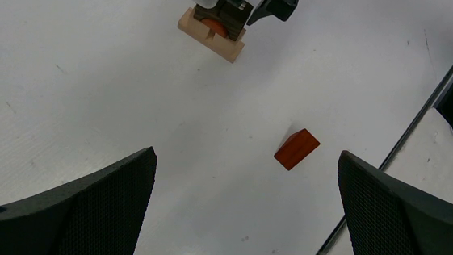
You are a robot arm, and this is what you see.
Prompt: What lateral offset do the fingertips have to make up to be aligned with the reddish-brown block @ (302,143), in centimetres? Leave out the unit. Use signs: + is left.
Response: -6.2

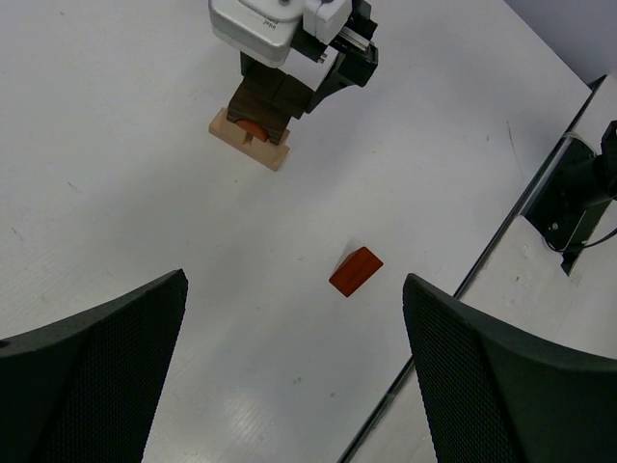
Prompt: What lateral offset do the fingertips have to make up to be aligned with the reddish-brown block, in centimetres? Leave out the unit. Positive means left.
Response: -6.2

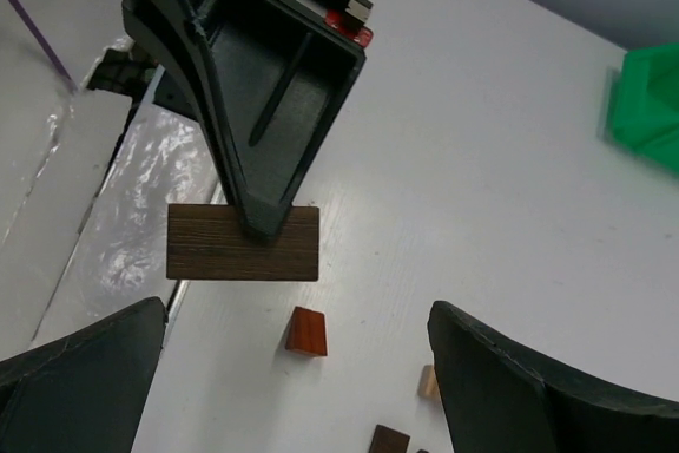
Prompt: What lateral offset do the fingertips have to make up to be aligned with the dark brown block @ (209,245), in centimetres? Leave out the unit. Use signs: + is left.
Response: +3.5

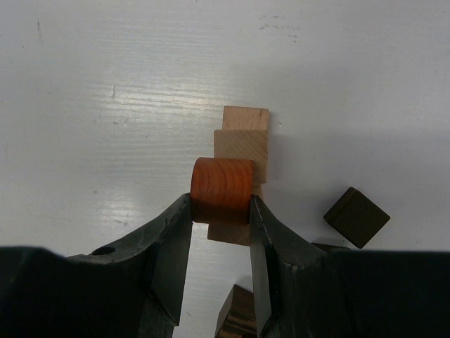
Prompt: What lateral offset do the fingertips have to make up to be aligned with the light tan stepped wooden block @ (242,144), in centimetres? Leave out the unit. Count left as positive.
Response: -1.2

